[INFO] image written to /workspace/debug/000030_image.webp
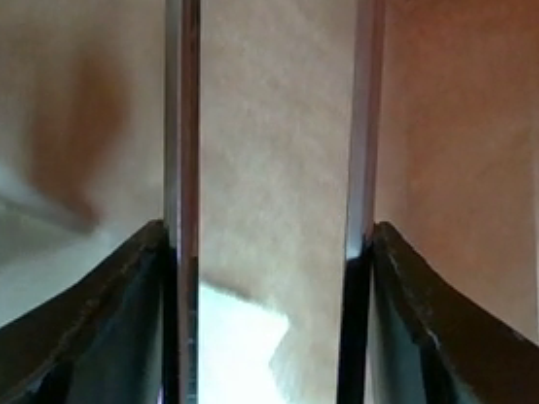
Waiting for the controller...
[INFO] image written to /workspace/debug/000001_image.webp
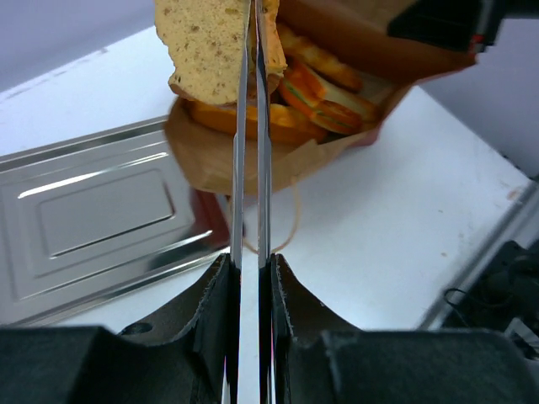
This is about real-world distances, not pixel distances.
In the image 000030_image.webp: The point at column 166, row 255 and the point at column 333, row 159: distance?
4.3in

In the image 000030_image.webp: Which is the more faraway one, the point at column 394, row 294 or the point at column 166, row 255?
The point at column 166, row 255

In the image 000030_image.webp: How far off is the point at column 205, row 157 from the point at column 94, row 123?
1.3in

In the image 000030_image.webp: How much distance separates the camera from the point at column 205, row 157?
7.7in

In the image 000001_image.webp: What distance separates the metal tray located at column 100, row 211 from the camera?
18.5in

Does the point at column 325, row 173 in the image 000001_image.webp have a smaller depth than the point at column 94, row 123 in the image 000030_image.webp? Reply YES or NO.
NO

